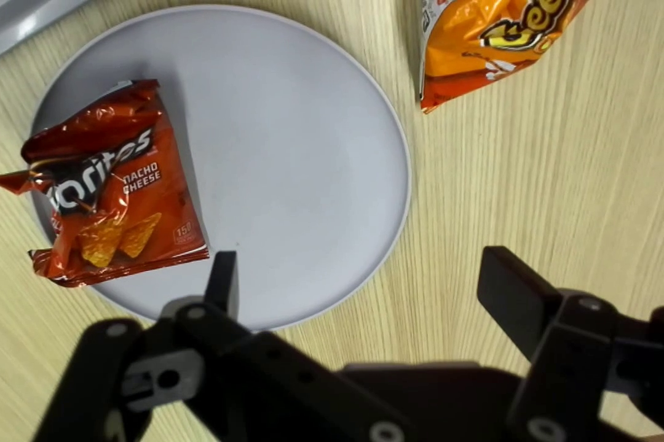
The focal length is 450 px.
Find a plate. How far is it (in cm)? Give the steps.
Pixel: (296, 154)
Opposite edges: (117, 26), (379, 265)
Span in pixels = √((379 - 117)² + (265 - 26)²) = 355 px
Physical span ≈ 24.7 cm
Distance = focal length × physical span / span in pixels = 450 × 24.7 / 355 = 31.3 cm
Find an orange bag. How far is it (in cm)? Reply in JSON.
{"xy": [480, 55], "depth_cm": 22.7}
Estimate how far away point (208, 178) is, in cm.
31.9
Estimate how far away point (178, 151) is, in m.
0.306
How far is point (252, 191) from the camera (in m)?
0.327
